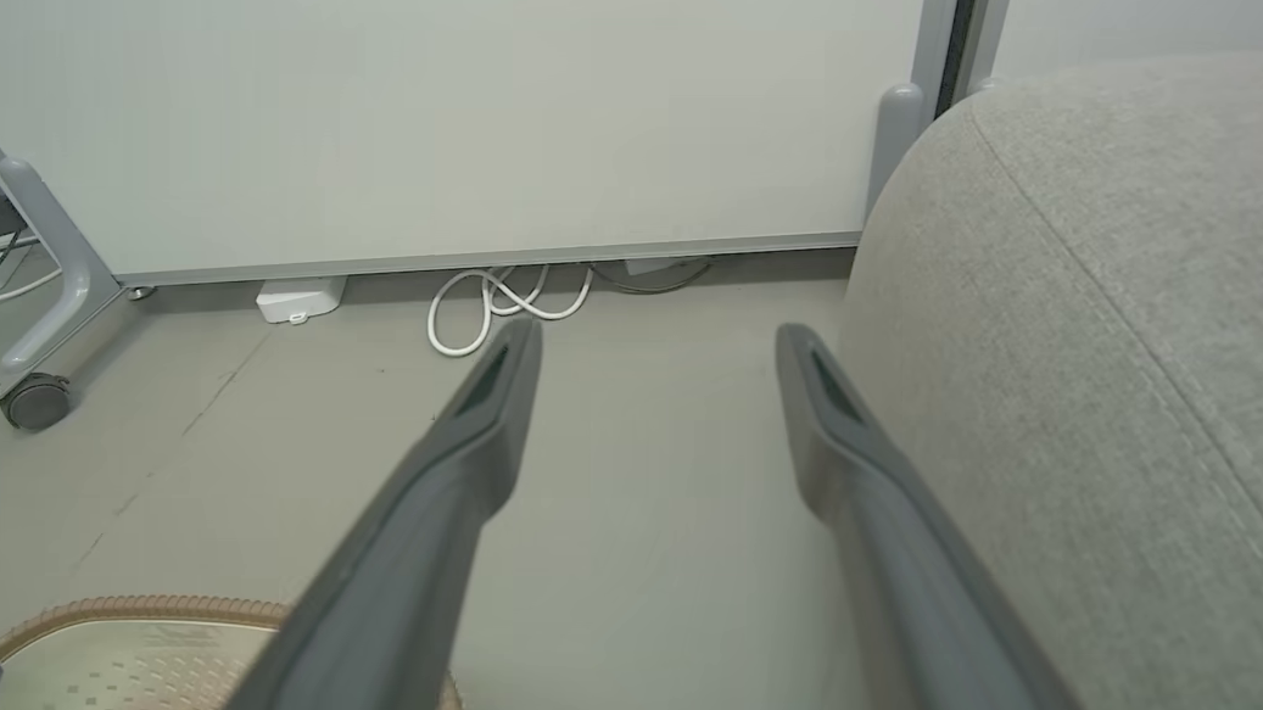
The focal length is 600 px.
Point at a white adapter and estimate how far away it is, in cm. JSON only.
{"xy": [300, 300], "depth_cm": 74.8}
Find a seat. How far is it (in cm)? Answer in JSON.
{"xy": [1168, 302], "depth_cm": 16.0}
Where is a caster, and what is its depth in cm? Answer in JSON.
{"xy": [37, 401], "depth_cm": 62.6}
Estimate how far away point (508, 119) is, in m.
0.591
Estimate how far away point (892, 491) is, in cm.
7.3
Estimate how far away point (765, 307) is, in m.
0.706
